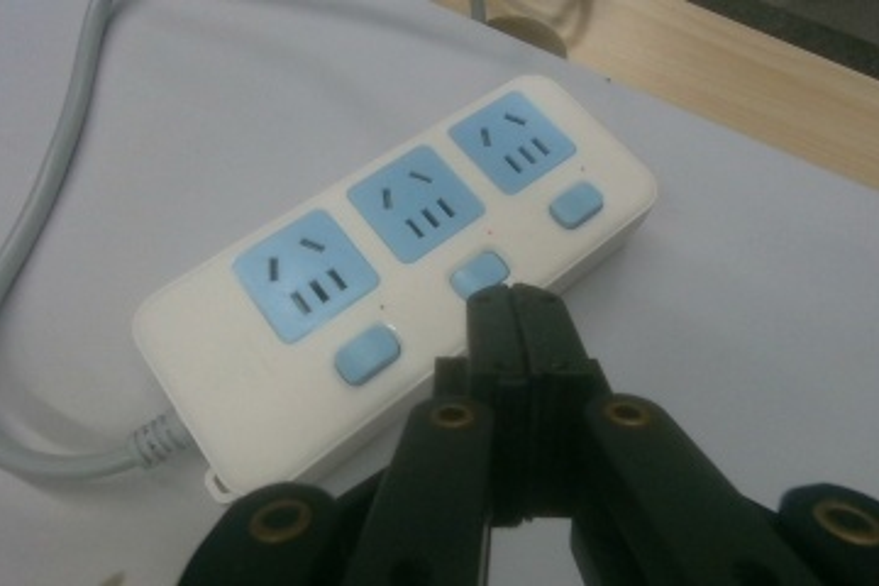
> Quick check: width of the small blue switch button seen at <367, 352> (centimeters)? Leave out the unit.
1.1
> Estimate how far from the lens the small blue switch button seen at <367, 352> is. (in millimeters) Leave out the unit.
152
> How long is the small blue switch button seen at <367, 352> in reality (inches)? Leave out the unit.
0.7
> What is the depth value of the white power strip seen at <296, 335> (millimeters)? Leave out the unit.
153
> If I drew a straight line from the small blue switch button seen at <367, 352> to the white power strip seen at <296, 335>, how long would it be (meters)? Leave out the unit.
0.021
